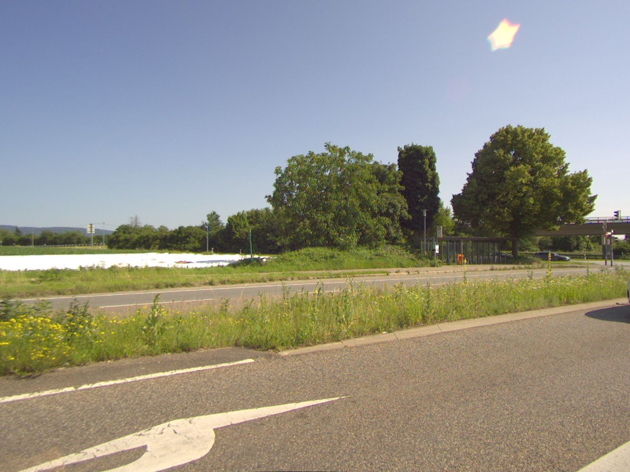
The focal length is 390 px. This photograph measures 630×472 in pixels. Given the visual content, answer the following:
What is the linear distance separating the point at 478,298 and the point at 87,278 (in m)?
13.6

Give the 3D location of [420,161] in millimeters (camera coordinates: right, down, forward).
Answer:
(11397, -7716, 42442)

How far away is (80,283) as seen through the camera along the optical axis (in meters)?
13.8

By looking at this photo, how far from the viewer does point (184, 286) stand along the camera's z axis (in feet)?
48.3

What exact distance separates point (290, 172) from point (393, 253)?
11.0 meters

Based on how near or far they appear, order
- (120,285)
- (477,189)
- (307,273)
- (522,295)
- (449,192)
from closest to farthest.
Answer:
(522,295)
(120,285)
(307,273)
(477,189)
(449,192)

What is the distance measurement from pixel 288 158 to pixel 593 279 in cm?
2478

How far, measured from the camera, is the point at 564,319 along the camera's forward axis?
7.60 m

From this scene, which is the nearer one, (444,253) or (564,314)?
(564,314)

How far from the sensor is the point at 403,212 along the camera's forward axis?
130 ft

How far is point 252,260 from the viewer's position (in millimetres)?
25634

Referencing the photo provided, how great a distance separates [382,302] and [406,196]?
124 ft

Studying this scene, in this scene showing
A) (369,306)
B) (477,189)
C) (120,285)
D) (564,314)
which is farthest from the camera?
(477,189)

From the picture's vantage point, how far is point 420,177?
4777 centimetres

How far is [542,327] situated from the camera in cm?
680

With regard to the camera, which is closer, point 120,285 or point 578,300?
point 578,300

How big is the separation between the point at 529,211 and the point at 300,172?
24065mm

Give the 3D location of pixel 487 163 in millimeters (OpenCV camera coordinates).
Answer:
(18003, -7307, 41349)

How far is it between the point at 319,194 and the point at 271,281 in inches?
690

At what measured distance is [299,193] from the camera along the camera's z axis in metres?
31.7

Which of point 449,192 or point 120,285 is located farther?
point 449,192

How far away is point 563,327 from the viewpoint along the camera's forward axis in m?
6.87

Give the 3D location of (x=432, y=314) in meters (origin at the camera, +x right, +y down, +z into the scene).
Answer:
(2.15, 1.39, 7.17)
